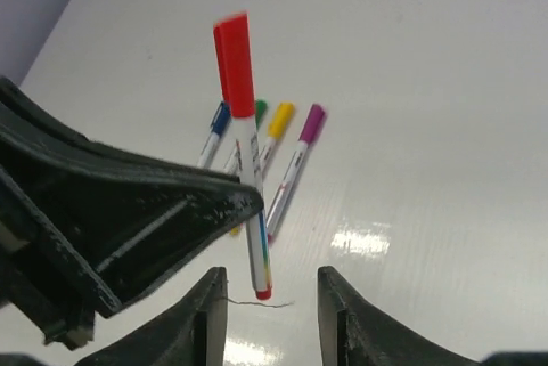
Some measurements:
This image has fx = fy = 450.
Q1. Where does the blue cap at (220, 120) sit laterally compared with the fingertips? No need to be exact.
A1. 2 inches to the left.

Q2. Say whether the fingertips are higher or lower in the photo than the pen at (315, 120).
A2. Lower.

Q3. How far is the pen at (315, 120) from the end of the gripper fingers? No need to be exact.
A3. 11 inches.

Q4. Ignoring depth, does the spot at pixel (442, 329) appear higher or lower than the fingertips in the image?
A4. Lower.

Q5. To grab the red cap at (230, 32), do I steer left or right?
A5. Left.

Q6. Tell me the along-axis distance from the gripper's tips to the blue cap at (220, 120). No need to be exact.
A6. 12 inches.

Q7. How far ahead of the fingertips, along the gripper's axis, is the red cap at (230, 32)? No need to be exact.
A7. 3 inches.

